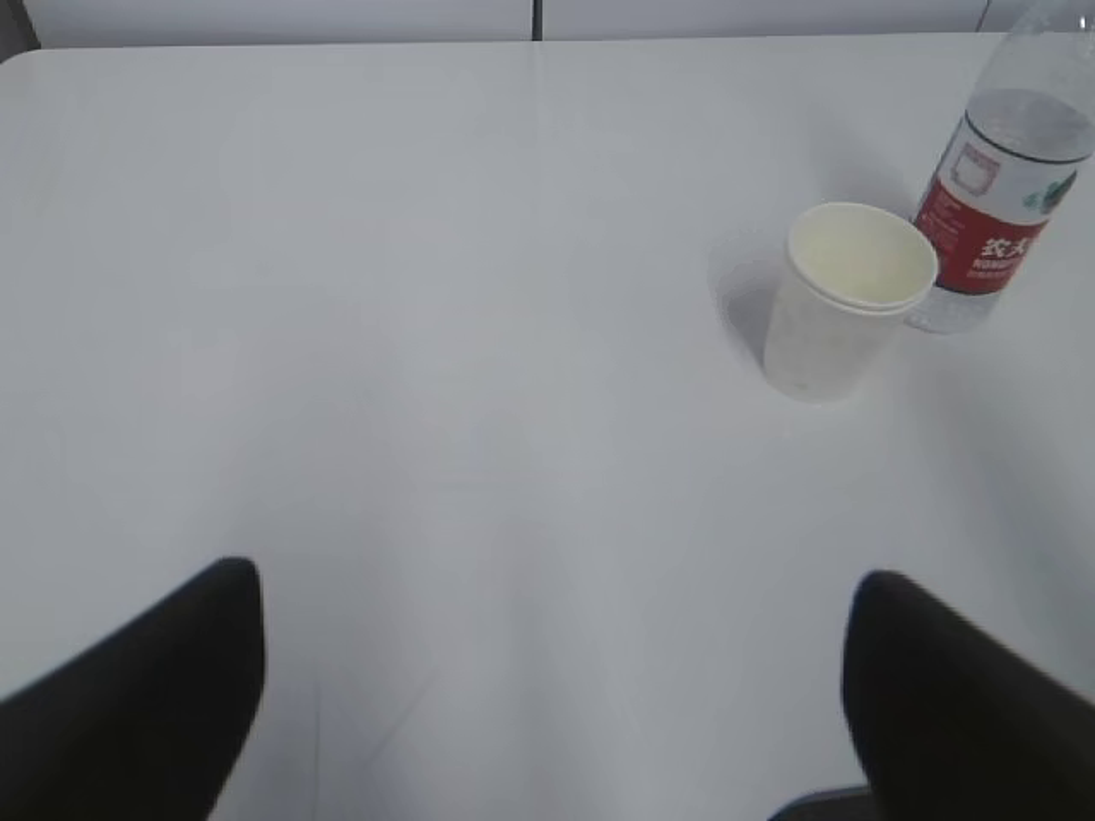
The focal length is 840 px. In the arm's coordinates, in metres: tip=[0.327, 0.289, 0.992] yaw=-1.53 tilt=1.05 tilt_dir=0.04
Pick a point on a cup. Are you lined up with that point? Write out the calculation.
Cup: pixel (847, 300)
Going straight down, the gripper lands: below the picture
Offset right in the picture ≈ 0.131 m
Offset up in the picture ≈ 0.218 m
Picture right, in the arm's axes = (cos(yaw), sin(yaw)) = (cos(-1.53), sin(-1.53)) = (0.041, -0.999)
Picture up, in the arm's axes = (-sin(yaw), cos(yaw)) = (0.999, 0.041)
Move = offset right × picture right + offset up × picture up = 0.131 × (0.041, -0.999) + 0.218 × (0.999, 0.041) = (0.223, -0.122) m
New position = tip + move = (0.327, 0.289) + (0.223, -0.122) = (0.550, 0.167) m
Length of the move = √(0.223² + (-0.122)²) = 0.254 m
Lined up (within 0.02 m)? 0.254 ≥ 0.02, so no
